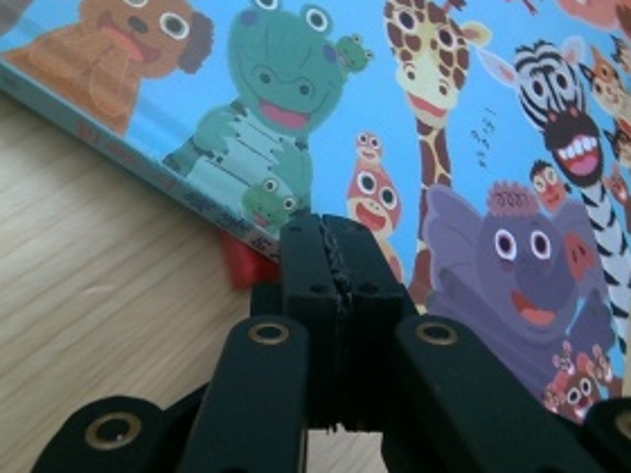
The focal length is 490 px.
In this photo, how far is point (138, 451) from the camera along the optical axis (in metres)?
0.05

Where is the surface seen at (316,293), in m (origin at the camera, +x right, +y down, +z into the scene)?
(0.000, 0.009, 0.080)

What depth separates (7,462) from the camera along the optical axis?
0.282ft

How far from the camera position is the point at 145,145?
10.8 cm

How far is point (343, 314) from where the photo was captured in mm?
81

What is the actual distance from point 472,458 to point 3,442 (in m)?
0.08

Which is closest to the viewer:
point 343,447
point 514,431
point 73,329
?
point 514,431

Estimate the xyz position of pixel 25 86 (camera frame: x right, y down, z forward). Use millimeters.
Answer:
(-61, -31, 98)

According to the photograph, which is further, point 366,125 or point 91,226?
point 366,125

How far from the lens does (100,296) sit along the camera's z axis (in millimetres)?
102

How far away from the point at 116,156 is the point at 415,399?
0.08 metres

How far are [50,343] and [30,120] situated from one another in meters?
0.05

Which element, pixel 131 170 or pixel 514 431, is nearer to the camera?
pixel 514 431

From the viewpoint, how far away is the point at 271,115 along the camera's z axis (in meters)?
0.12

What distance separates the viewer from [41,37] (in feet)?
0.29

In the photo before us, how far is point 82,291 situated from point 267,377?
5.8cm

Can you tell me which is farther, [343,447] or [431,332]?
[343,447]

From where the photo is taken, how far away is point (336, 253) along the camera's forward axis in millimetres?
95

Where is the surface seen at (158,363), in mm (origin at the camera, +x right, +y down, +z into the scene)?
(-35, 28, 105)

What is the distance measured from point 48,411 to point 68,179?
49mm

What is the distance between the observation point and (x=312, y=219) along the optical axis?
10.8 cm

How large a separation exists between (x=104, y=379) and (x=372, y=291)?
60 millimetres

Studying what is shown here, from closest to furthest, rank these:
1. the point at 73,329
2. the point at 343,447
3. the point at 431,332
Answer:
the point at 431,332, the point at 73,329, the point at 343,447
